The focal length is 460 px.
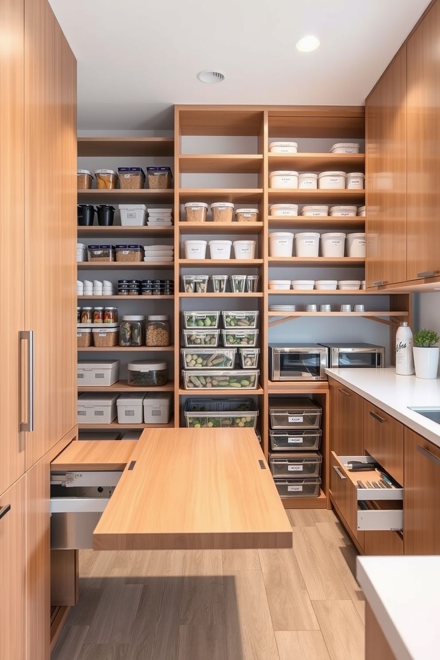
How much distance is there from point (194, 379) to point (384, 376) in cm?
115

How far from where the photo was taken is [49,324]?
5.75 feet

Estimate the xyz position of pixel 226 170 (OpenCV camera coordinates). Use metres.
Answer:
(0.05, -1.12, 3.22)

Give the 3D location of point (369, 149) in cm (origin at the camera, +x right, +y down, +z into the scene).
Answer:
(93, -112, 285)

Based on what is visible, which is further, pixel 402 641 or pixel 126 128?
pixel 126 128

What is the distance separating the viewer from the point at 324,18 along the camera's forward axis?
201cm

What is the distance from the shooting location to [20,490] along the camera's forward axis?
1.44 metres

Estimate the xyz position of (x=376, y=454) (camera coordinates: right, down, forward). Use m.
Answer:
(0.73, 0.58, 2.13)

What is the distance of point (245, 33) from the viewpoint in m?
2.12

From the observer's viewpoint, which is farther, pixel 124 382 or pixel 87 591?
pixel 124 382

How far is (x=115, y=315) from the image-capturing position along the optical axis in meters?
3.11

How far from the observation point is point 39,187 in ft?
5.34

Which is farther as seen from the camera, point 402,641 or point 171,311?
point 171,311

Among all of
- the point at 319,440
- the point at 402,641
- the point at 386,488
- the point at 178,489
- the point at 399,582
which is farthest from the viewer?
the point at 319,440

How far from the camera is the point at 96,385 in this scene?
3.03 m

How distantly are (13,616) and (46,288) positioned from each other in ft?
3.51

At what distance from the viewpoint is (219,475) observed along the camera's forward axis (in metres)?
1.56

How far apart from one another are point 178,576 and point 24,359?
1.43 m

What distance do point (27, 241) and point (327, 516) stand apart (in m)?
2.38

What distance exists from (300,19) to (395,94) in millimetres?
705

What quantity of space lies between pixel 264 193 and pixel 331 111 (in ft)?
2.23

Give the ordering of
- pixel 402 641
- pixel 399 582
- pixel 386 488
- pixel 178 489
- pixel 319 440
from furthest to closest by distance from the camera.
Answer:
1. pixel 319 440
2. pixel 386 488
3. pixel 178 489
4. pixel 399 582
5. pixel 402 641

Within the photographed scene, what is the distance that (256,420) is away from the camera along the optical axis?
2.96m
